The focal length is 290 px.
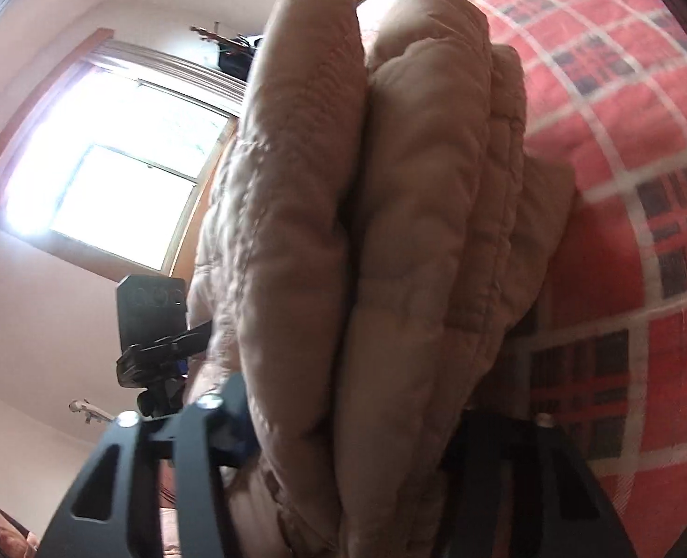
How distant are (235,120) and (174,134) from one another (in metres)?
0.494

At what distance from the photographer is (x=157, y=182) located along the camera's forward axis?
5.168 feet

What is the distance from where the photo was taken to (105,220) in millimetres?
1335

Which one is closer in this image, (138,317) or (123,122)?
(138,317)

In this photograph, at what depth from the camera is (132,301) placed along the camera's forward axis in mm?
219

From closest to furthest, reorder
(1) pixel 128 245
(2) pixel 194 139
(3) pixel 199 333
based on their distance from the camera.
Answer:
(3) pixel 199 333 < (1) pixel 128 245 < (2) pixel 194 139

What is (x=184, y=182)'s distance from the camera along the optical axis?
66.57 inches

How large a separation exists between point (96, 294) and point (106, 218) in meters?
0.493

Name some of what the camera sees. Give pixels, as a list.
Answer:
- jacket [411, 262]
- bright window [112, 173]

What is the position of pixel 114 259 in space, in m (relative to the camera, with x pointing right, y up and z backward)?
(-1.394, 0.123, -1.335)

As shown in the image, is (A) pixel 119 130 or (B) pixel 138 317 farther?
(A) pixel 119 130

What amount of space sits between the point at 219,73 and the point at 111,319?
192.1 cm

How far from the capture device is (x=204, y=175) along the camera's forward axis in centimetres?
172.6

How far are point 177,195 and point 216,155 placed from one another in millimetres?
412

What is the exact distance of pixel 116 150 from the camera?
4.613 ft

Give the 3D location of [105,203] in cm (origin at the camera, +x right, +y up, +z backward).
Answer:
(-154.2, 49.4, -134.2)

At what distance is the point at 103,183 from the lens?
4.382 feet

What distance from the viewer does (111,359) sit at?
1239 millimetres
